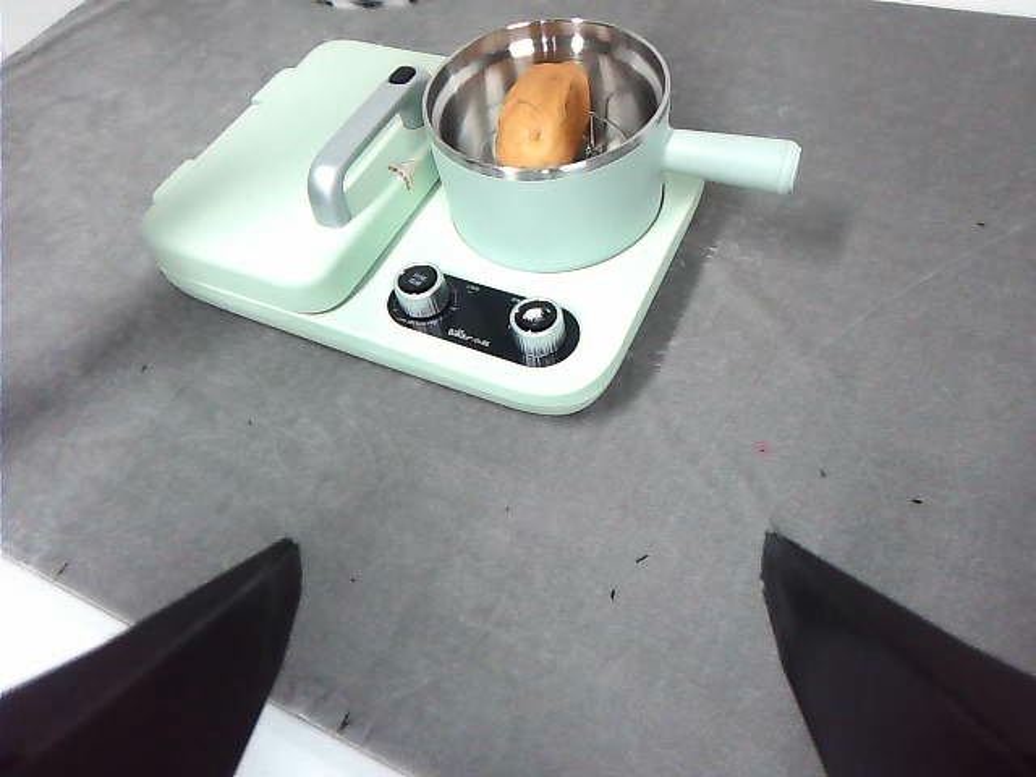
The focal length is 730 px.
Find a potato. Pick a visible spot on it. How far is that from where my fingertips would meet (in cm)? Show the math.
Where the fingertips would meet: at (536, 561), depth ≈ 12.3 cm
Potato: at (544, 117), depth ≈ 45.3 cm
Ahead = object depth - fingertip depth = 45.3 - 12.3 = 33.0 cm
Right of the fingertips ≈ 0.7 cm
Down from the fingertips ≈ -19.6 cm
Distance = sqrt(ahead^2 + right^2 + down^2) = sqrt(33.0^2 + 0.7^2 + (-19.6)^2) = 38.4 cm
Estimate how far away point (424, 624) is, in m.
0.420
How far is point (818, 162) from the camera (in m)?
0.598
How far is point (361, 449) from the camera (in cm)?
49.2
